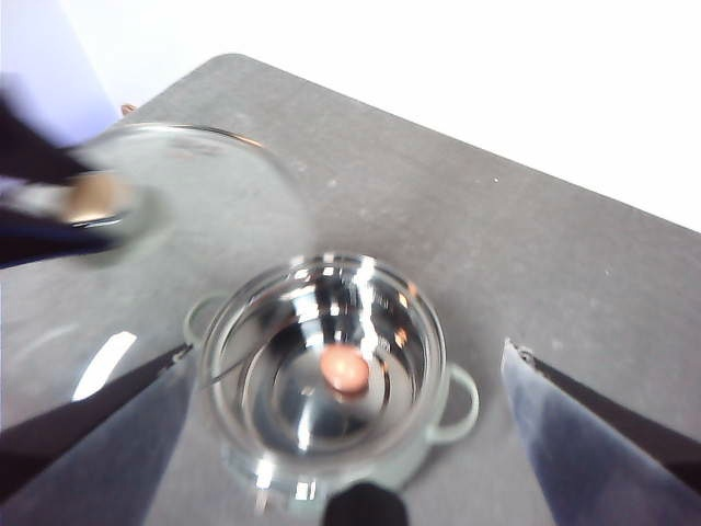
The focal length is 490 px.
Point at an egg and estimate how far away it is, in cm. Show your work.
Location: (344, 367)
Edges: (344, 344), (344, 392)
Size in the image = 392 - 344 = 48 px
Real size ≈ 5.2 cm
Distance = focal length * real size / size in the image = 490 * 5.2 / 48 = 53.1 cm
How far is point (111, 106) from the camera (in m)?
1.271
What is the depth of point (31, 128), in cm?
32.6
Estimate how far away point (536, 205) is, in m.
0.734
